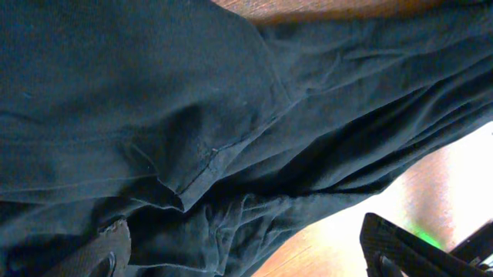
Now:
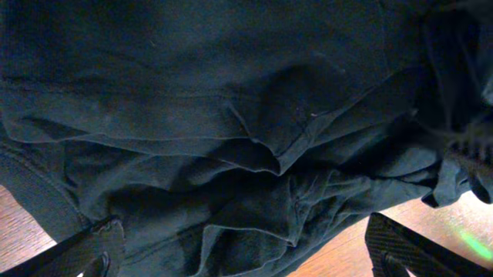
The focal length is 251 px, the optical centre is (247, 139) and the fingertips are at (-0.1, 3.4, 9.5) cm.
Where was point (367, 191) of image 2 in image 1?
[289, 209]
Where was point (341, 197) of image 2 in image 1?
[268, 217]
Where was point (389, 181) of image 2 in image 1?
[312, 196]
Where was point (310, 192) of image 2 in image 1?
[227, 220]
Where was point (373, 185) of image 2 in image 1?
[293, 204]
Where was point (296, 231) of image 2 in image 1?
[219, 259]
